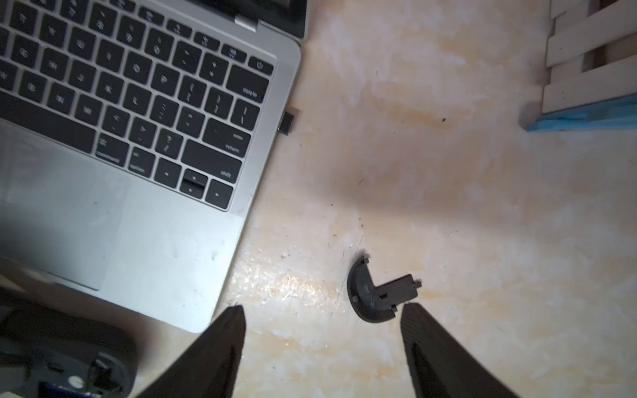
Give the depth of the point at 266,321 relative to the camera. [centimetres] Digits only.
18
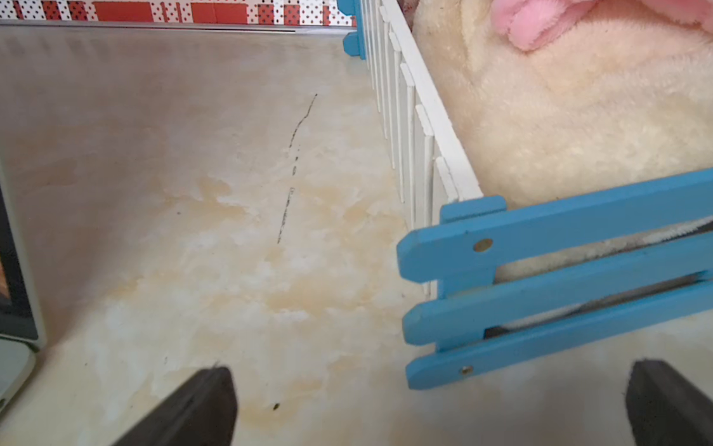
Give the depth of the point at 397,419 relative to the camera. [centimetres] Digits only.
19
